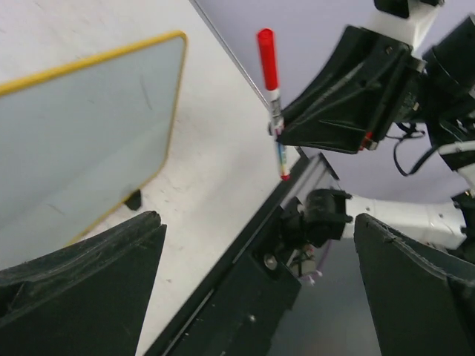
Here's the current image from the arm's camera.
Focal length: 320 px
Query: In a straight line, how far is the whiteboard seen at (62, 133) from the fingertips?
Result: 198mm
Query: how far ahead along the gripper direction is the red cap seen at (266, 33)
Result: 123mm
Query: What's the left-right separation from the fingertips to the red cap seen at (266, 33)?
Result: 3mm to the right
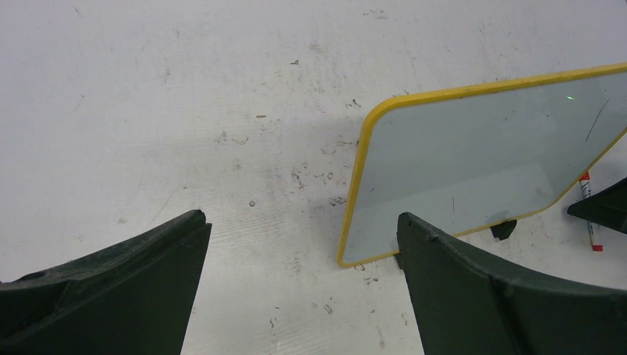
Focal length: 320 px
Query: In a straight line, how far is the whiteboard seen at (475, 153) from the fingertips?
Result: 182mm
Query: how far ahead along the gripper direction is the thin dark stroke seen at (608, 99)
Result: 140mm
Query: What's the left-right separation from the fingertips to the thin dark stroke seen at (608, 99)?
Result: 249mm to the right
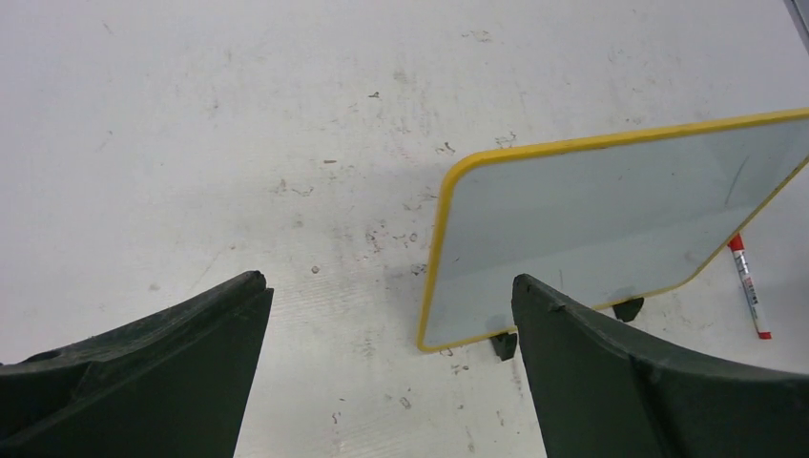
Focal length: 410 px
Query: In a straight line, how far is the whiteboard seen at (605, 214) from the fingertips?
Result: 197mm
